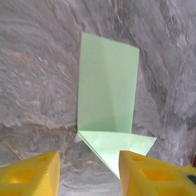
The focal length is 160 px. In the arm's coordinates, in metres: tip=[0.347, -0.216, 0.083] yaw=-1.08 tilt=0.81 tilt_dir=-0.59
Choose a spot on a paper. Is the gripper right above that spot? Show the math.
Paper: at (107, 89)
Spot straight below the gripper: (37, 133)
Offset right in the image ≈ 0.089 m
Offset up in the image ≈ 0.035 m
Image right, in the arm's axes = (cos(yaw), sin(yaw)) = (cos(-1.08), sin(-1.08)) = (0.471, -0.882)
Image up, in the arm's axes = (-sin(yaw), cos(yaw)) = (0.882, 0.471)
Move = offset right × image right + offset up × image up = 0.089 × (0.471, -0.882) + 0.035 × (0.882, 0.471) = (0.073, -0.062) m
Target = tip + move = (0.347, -0.216) + (0.073, -0.062) = (0.420, -0.278) m
Distance to move = √(0.073² + (-0.062)²) = 0.096 m
Lined up (within 0.02 m)? 0.096 ≥ 0.02, so no
